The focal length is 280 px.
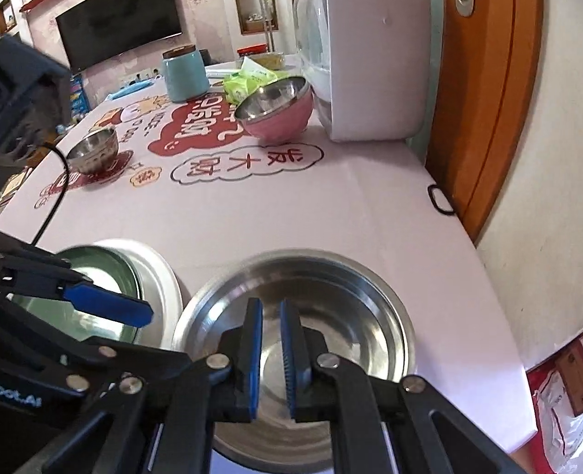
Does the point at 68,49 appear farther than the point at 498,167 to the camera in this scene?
Yes

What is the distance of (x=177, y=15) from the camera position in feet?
4.86

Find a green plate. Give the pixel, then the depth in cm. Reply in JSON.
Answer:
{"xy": [104, 270], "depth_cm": 22.6}

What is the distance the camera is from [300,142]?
16.04 inches

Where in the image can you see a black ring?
(439, 201)

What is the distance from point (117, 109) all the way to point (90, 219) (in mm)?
570

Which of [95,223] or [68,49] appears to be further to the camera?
[68,49]

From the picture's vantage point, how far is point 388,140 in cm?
40.1

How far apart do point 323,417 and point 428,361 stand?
160 millimetres

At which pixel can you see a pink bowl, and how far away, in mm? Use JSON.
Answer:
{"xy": [276, 111], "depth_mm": 338}

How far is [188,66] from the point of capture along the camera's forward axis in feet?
1.79

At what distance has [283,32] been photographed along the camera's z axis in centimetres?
164.8

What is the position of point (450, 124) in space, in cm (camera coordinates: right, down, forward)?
(20.5, -14.1, 29.7)

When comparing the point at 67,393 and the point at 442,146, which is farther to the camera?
the point at 442,146

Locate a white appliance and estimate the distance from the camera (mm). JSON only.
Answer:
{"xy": [366, 54], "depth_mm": 278}

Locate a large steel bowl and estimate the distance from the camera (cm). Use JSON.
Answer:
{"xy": [342, 315], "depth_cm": 19.7}

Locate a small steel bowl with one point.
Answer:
(92, 148)

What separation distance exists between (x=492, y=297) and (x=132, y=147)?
0.61 meters

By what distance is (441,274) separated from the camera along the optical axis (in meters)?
0.24

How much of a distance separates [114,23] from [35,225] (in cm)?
215.4

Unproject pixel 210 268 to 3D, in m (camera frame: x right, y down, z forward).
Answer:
(-0.078, 0.031, 0.262)

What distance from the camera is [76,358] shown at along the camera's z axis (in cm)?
7.0

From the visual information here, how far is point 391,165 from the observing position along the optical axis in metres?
0.35
